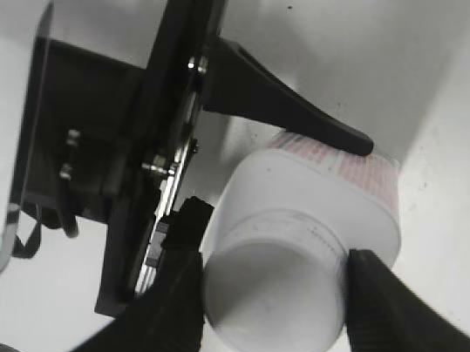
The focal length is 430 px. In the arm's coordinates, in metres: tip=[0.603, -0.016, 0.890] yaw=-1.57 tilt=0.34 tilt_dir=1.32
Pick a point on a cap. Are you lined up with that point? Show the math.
Cap: pixel (271, 303)
Spot straight below the gripper: (276, 282)
Error right in the picture ≈ 0.004 m
Error up in the picture ≈ 0.005 m (as if seen from straight overhead; perspective puts the point's pixel below the landing spot)
Picture right, in the arm's axes = (cos(yaw), sin(yaw)) = (cos(-1.57), sin(-1.57)) = (0.001, -1.000)
Picture up, in the arm's axes = (-sin(yaw), cos(yaw)) = (1.000, 0.001)
Move = error right × picture right + error up × picture up = 0.004 × (0.001, -1.000) + 0.005 × (1.000, 0.001) = (0.005, -0.004) m
New position = tip + move = (0.603, -0.016) + (0.005, -0.004) = (0.608, -0.020) m
Length of the move = √(0.005² + (-0.004)²) = 0.006 m
Lined up (within 0.02 m)? 0.006 < 0.02, so yes
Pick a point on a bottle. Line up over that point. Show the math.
Bottle: pixel (349, 196)
Spot straight below the gripper: (276, 282)
Error right in the picture ≈ 0.017 m
Error up in the picture ≈ 0.024 m
Picture right, in the arm's axes = (cos(yaw), sin(yaw)) = (cos(-1.57), sin(-1.57)) = (0.001, -1.000)
Picture up, in the arm's axes = (-sin(yaw), cos(yaw)) = (1.000, 0.001)
Move = error right × picture right + error up × picture up = 0.017 × (0.001, -1.000) + 0.024 × (1.000, 0.001) = (0.024, -0.017) m
New position = tip + move = (0.603, -0.016) + (0.024, -0.017) = (0.627, -0.033) m
Length of the move = √(0.024² + (-0.017)²) = 0.029 m
Lined up already (within 0.02 m)? 0.029 ≥ 0.02, so no
